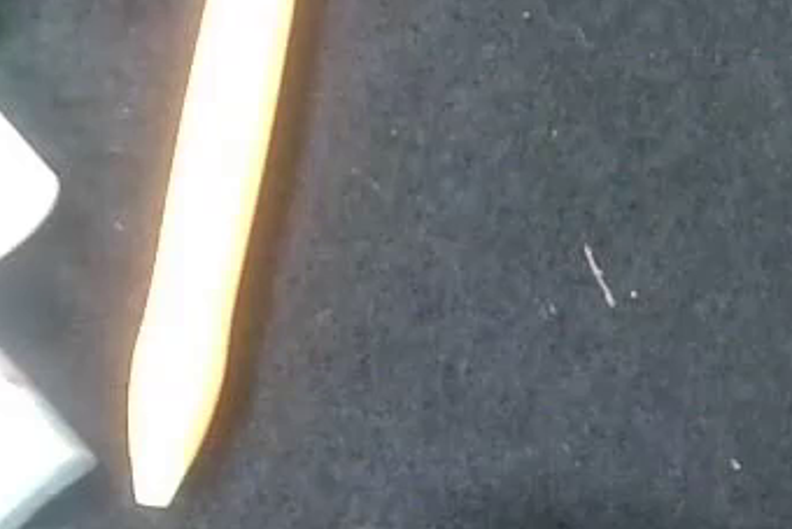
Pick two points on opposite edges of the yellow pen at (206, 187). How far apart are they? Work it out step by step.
Real size: about 1.2 cm
Edge pixels: (168, 179), (264, 199)
Size in pixels = sqrt((264 - 168)^2 + (199 - 179)^2) = 98 px
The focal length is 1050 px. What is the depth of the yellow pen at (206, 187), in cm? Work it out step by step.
Depth = focal length * real size / size in pixels = 1050 * 1.2 / 98 = 12.9 cm
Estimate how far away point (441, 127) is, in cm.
15.0
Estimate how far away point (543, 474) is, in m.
0.147
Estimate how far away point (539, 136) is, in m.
0.152
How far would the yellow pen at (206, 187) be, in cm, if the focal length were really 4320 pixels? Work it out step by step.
Depth = focal length * real size / size in pixels = 4320 * 1.2 / 98 = 52.9 cm
